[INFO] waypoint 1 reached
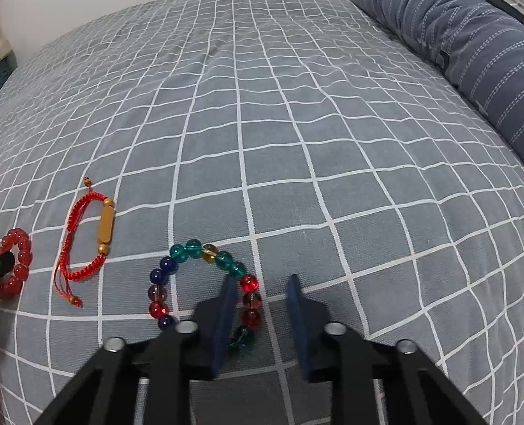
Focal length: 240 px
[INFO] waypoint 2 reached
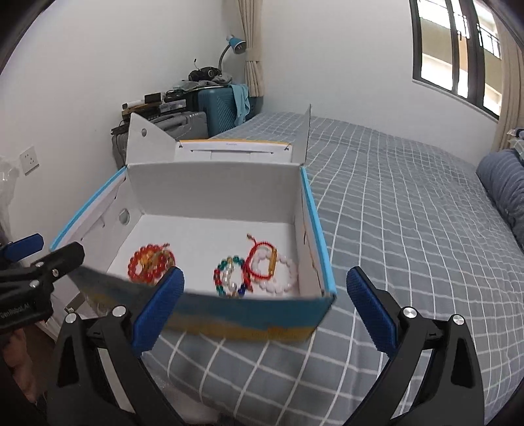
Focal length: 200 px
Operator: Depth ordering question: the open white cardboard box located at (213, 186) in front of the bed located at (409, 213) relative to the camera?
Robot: yes
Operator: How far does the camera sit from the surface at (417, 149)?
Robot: 0.845 meters
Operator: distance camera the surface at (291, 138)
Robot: 0.945 meters
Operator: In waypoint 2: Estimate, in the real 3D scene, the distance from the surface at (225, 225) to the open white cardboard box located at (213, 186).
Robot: 0.077 meters
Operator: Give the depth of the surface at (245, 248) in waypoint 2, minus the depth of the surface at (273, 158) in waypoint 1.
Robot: 0.152 meters
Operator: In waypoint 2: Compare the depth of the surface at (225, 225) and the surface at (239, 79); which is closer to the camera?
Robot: the surface at (225, 225)
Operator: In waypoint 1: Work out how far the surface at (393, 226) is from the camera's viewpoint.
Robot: 0.144 meters
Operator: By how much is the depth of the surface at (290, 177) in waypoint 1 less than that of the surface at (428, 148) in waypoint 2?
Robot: 0.684 meters
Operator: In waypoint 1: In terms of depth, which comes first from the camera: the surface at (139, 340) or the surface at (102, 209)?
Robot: the surface at (139, 340)
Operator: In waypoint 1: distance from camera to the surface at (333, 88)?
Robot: 0.252 meters
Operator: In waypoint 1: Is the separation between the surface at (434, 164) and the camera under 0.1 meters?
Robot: no
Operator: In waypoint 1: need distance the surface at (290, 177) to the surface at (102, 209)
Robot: 0.143 meters
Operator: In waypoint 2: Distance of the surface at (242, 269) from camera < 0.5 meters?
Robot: yes
